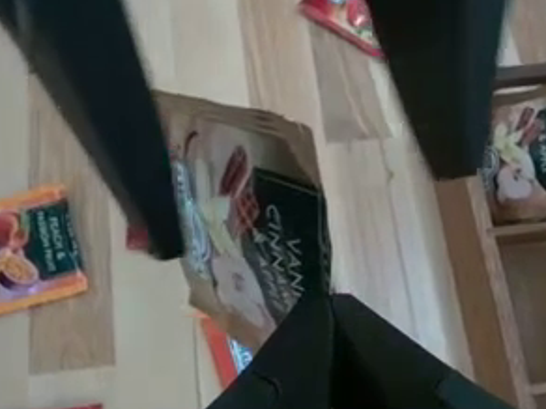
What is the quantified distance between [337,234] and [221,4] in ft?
0.55

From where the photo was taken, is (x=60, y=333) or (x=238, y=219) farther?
(x=60, y=333)

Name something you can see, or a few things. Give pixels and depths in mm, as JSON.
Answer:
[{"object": "beige-brown tea sachet", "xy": [245, 234], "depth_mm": 123}]

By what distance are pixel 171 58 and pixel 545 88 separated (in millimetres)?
215

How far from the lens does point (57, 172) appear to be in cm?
35.1

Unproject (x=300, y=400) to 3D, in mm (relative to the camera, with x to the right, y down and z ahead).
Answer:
(3, 22, 66)

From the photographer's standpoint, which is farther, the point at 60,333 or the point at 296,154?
the point at 60,333

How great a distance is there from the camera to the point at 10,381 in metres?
0.32

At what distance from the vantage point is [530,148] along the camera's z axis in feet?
1.01

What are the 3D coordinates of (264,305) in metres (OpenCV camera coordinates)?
(-0.002, 0.021, 0.123)

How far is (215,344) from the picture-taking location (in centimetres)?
32.3

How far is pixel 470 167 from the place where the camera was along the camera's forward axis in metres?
0.10

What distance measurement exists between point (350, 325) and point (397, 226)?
0.876 ft

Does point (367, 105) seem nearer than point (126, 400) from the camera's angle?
No

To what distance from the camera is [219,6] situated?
389mm

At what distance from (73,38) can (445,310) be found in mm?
300

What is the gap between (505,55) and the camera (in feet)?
1.28

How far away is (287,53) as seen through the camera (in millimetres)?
381
